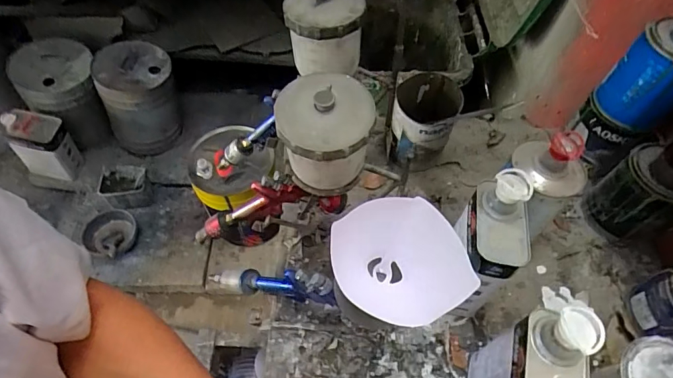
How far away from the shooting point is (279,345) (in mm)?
595

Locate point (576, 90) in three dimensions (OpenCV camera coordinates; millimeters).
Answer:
(554, -229, 1001)

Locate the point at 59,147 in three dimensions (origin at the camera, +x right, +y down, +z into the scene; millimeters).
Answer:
(-903, -134, 1408)

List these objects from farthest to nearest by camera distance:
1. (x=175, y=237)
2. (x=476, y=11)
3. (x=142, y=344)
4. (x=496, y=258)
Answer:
1. (x=175, y=237)
2. (x=476, y=11)
3. (x=496, y=258)
4. (x=142, y=344)

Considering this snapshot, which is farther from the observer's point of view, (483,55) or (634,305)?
(483,55)

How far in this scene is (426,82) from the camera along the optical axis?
68.3 cm

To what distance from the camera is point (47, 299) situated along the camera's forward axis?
0.28 m

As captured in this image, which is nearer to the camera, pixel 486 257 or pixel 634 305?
pixel 486 257

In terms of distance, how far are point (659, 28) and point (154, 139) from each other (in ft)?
4.80

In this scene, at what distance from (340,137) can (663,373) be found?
15.84 inches

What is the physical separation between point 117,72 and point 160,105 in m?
0.16

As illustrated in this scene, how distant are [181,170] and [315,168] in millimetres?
1283

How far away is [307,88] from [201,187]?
0.91m

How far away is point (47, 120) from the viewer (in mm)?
1372

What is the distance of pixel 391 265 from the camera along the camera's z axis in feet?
1.45

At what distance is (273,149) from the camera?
730 millimetres

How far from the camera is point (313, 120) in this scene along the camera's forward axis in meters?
0.42

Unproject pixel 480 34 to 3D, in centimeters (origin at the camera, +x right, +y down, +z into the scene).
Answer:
(42.0, -45.1, 126.3)

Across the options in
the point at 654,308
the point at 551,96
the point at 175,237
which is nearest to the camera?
the point at 654,308

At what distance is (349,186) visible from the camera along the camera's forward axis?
0.51 m

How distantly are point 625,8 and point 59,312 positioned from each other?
1013mm

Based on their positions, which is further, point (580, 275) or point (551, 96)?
point (551, 96)

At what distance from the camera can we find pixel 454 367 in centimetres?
59.3
